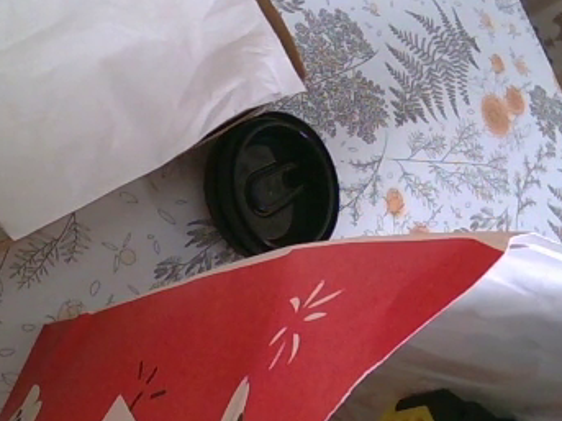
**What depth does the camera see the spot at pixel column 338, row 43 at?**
49.5 cm.

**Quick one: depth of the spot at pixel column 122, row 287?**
34.7 cm.

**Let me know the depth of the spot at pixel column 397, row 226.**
48.4 cm.

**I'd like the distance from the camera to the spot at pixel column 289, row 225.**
40.5 cm.

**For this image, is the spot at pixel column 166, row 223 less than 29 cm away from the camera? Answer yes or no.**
No.

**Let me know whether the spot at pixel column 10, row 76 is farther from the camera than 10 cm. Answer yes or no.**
Yes.

